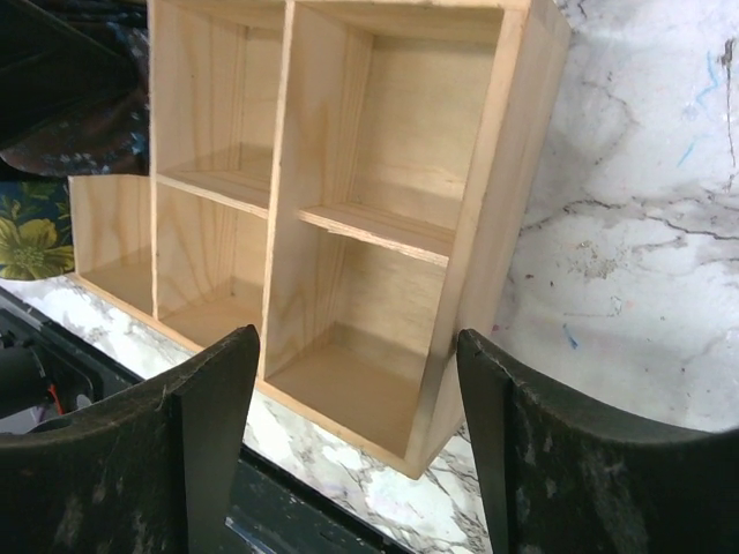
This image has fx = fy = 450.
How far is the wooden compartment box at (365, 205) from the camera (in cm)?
19.4
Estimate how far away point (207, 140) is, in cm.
22.1
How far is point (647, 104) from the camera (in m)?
0.146
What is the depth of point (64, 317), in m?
0.410
